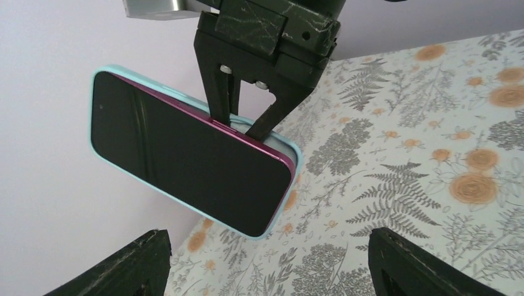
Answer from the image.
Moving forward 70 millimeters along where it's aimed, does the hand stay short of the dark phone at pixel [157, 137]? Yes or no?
Yes
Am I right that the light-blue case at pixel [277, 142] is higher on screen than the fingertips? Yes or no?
Yes
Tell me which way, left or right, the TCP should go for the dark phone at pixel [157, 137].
Left
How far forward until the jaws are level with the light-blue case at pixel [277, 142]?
8.3 centimeters
